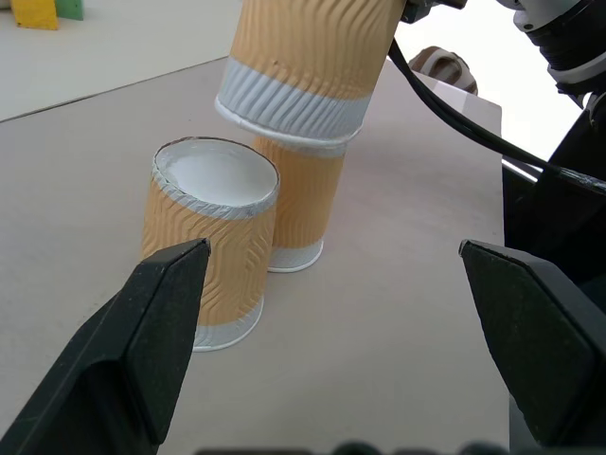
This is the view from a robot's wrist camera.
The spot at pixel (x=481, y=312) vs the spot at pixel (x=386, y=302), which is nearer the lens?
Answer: the spot at pixel (x=481, y=312)
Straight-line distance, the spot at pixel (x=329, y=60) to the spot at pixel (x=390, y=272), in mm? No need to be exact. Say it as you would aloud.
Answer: one hundred sixty millimetres
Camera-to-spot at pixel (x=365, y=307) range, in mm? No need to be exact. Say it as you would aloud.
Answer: two hundred thirty-three millimetres
